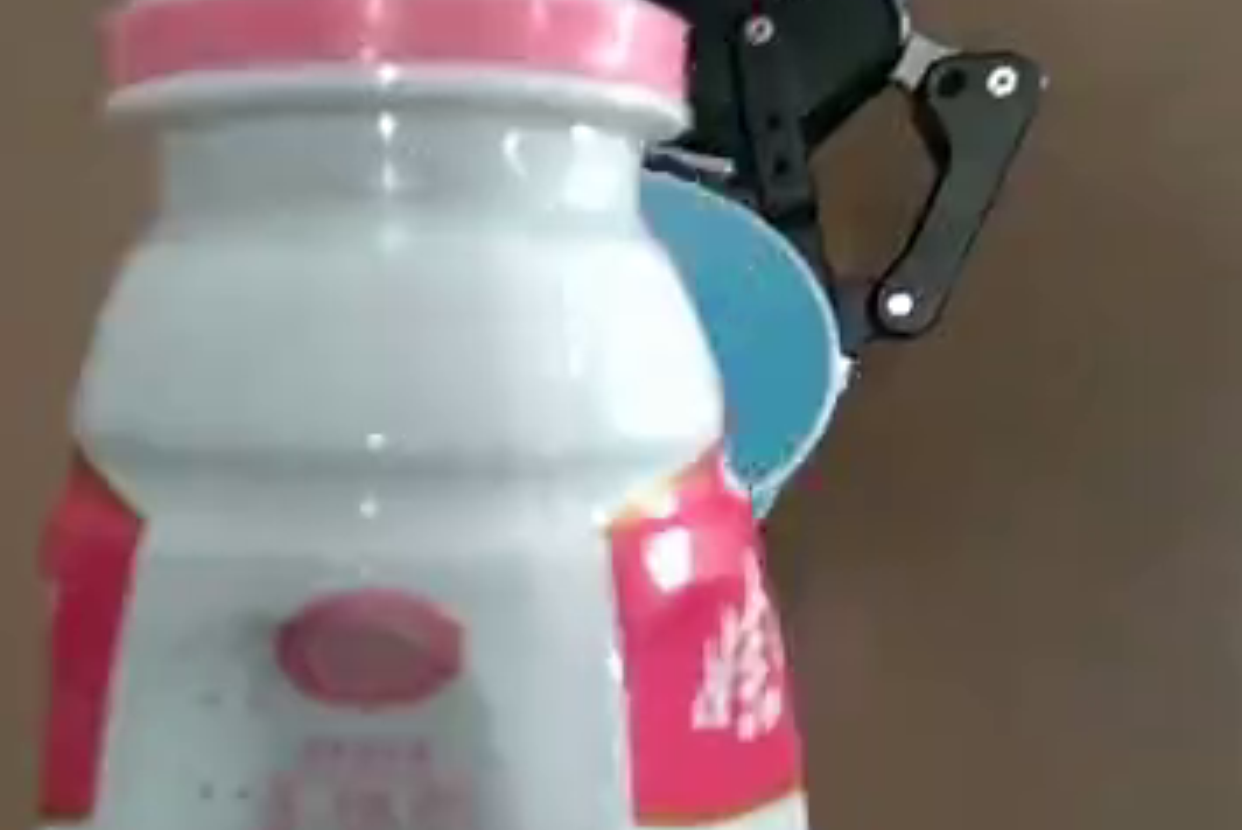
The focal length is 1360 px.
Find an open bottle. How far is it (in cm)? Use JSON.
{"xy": [372, 583], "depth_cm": 8.3}
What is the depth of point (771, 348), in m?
0.24
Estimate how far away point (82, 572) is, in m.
0.09
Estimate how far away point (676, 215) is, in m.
0.25
